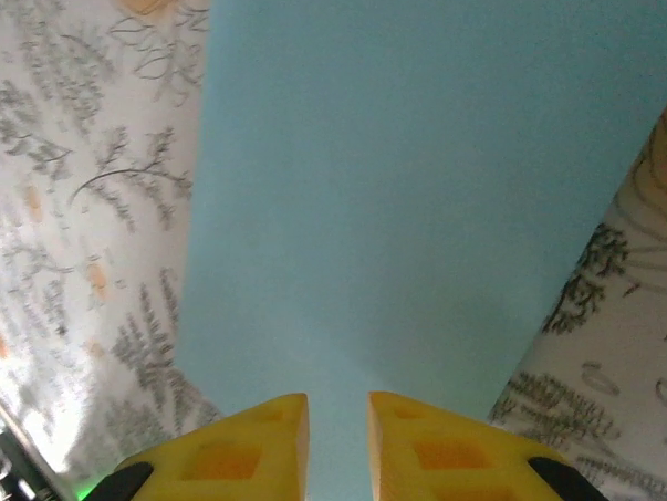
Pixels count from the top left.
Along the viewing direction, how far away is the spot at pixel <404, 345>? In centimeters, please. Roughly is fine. Roughly 10 cm from the viewpoint.
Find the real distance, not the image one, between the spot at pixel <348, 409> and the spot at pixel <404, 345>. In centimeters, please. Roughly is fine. Estimated: 3 cm.
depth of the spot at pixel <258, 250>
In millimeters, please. Its depth is about 124 mm.
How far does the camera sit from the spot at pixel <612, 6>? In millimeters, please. 65 mm, roughly.
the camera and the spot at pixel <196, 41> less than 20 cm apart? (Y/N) Y
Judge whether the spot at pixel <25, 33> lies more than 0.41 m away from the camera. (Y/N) N
